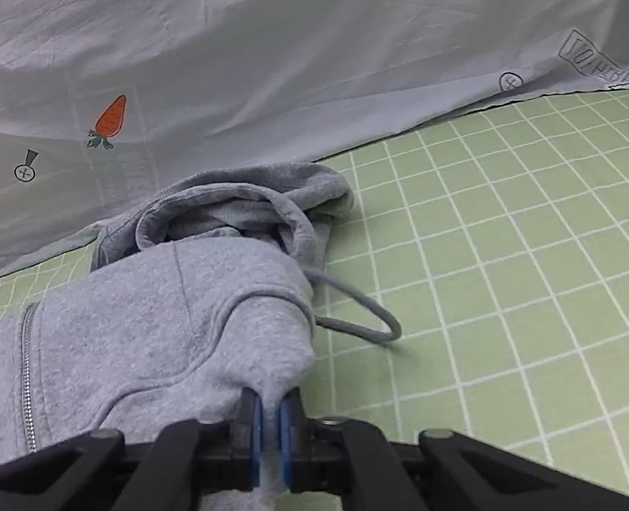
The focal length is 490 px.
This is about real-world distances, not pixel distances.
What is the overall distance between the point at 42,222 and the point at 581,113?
66.3cm

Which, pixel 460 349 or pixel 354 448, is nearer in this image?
pixel 354 448

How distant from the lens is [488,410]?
0.826 ft

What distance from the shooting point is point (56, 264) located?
0.568 m

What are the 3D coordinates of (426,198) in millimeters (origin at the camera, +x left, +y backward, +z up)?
(-98, -418, 50)

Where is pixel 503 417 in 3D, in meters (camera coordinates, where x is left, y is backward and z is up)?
(-0.105, -0.245, -0.087)

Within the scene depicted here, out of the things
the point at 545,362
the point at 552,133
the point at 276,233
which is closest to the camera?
the point at 545,362

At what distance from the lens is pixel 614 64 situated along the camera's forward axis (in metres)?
0.463

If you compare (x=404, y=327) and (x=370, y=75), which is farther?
(x=370, y=75)

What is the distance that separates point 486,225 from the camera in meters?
0.366

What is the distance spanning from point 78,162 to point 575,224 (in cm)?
53.2

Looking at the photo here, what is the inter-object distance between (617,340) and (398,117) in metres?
0.347

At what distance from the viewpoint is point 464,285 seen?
0.329 meters

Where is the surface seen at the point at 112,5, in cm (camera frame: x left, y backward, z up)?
(20.7, -44.0, 26.8)

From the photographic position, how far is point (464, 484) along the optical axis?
0.070 meters

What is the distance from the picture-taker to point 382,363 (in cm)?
30.3

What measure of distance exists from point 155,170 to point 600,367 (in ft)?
1.666

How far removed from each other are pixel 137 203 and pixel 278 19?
0.286 m

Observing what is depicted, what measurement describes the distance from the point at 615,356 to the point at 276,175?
0.921 ft

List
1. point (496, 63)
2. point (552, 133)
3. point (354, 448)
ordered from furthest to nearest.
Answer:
point (496, 63)
point (552, 133)
point (354, 448)

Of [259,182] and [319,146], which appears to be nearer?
[259,182]

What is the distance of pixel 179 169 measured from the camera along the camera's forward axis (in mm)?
568

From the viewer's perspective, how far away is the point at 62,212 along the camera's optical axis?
0.579m
